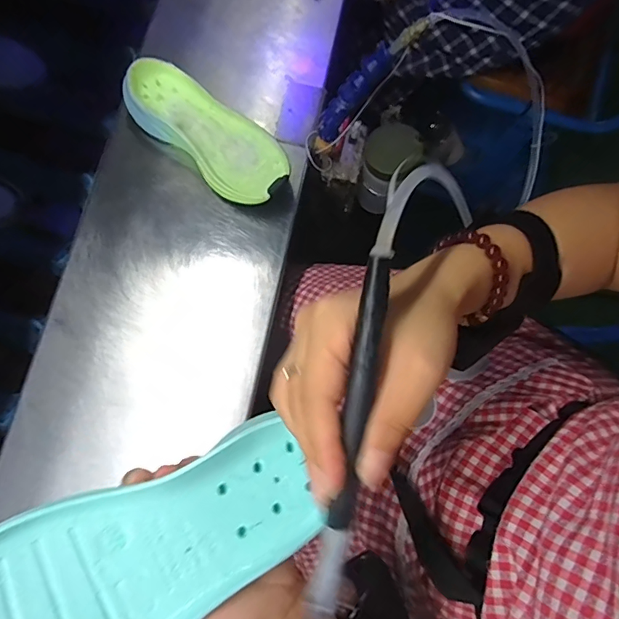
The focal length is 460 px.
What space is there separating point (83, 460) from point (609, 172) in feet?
4.164

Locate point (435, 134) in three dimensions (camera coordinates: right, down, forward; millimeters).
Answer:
(310, -429, 1142)

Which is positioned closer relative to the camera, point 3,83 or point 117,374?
point 117,374

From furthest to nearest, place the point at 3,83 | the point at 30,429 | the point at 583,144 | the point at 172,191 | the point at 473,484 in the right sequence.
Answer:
the point at 583,144
the point at 3,83
the point at 172,191
the point at 30,429
the point at 473,484

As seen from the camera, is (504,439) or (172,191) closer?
(504,439)

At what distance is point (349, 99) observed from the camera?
491 millimetres

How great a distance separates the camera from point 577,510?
0.867ft

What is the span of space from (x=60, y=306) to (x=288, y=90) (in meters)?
0.375

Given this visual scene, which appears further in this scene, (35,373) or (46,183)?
(46,183)

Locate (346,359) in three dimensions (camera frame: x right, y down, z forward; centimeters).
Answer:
(1.6, 2.1, 19.6)

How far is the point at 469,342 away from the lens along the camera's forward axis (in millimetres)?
315

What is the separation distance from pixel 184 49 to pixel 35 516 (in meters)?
0.565

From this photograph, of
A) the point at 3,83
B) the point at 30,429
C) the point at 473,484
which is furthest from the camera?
the point at 3,83

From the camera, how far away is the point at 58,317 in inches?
19.84

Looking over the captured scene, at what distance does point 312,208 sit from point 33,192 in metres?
0.388

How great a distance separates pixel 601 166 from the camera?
1125 mm

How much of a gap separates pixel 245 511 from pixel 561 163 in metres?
1.206

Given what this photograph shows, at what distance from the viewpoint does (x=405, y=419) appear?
0.650 feet

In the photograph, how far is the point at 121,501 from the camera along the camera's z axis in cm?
24.2

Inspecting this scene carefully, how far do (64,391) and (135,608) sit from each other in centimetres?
31.7

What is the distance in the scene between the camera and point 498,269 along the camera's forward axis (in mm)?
257

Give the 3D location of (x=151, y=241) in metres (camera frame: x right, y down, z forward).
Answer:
(-0.182, -0.078, 0.535)

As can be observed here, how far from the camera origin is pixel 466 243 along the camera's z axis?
26.3 centimetres
